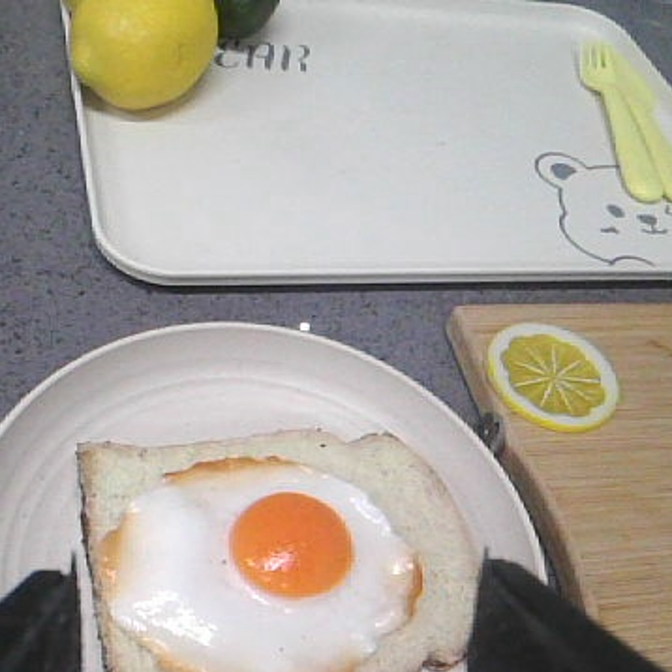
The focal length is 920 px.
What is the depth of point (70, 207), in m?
0.434
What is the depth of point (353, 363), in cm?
36.9
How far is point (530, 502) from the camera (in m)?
0.363
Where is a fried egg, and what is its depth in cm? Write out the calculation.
Pixel: (259, 573)
Edges: (160, 485), (356, 665)
Span in the image = √((356 - 160)² + (665 - 485)²) = 266 px
True span ≈ 8.8 cm
Distance from the camera = focal length × true span / span in the image = 920 × 8.8 / 266 = 30.4 cm
